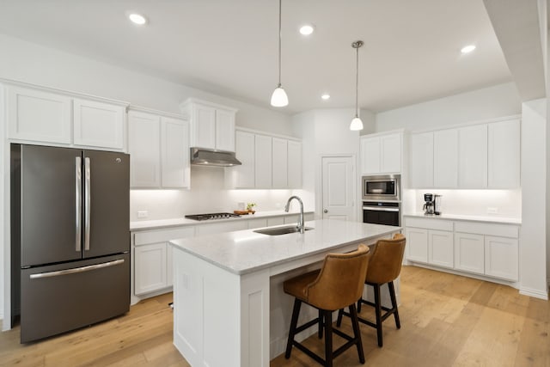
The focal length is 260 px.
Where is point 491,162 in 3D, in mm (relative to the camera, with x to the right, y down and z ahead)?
(3313, -315, 3934)

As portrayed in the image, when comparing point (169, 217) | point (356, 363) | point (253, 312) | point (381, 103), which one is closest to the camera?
point (253, 312)

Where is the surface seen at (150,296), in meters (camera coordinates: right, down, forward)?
(-1.62, 1.48, 3.35)

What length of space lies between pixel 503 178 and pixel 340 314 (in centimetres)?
332

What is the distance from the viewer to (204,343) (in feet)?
6.09

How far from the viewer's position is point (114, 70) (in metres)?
3.47

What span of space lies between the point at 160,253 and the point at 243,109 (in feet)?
9.87

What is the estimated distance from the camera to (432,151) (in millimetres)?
4523

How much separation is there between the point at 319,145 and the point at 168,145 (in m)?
2.96

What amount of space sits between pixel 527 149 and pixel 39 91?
5750mm

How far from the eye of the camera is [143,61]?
332 cm

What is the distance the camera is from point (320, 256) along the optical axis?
6.61ft

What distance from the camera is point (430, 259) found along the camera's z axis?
14.3 ft

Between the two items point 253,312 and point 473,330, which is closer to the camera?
point 253,312

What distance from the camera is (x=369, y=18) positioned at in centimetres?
246

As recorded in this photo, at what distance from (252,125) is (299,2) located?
118 inches

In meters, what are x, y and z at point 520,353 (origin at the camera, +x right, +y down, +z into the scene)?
(2.08, 1.44, 2.18)

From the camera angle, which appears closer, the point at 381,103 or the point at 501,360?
the point at 501,360

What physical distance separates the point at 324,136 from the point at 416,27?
2.83 metres

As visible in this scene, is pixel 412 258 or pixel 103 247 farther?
pixel 412 258

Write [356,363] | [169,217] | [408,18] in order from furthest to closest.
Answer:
[169,217] > [408,18] > [356,363]

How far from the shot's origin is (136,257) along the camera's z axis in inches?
123

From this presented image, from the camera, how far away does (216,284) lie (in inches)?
67.3
